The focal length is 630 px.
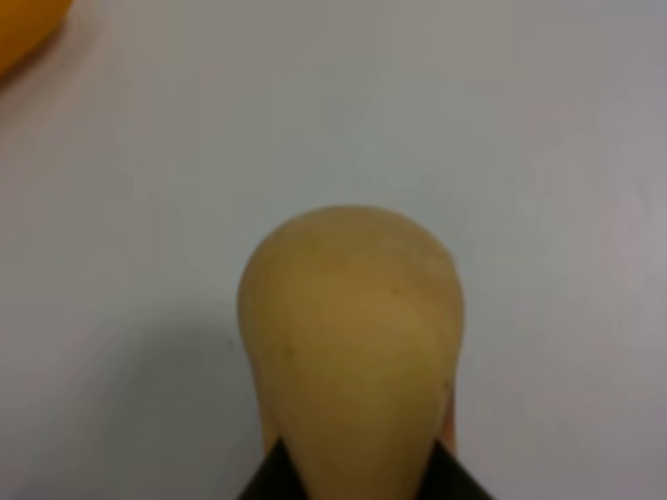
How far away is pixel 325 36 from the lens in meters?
0.21

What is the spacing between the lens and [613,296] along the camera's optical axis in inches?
7.52

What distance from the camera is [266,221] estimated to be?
7.62 inches

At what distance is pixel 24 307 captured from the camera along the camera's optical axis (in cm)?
18.5

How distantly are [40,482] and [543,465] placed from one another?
0.452 ft

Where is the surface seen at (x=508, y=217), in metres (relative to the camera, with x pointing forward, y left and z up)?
(0.196, -0.054, 0.009)

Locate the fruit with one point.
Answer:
[349,333]

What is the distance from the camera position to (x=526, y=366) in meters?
0.18

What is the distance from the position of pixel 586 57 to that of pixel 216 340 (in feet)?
0.49

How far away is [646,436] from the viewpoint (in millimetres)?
182

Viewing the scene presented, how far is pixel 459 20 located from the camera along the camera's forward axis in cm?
21.2

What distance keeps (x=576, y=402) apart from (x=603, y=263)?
0.04m

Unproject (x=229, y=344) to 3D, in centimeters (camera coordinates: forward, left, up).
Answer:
(18.3, 3.0, -2.8)

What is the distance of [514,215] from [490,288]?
25mm

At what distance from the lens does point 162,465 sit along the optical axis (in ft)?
0.57
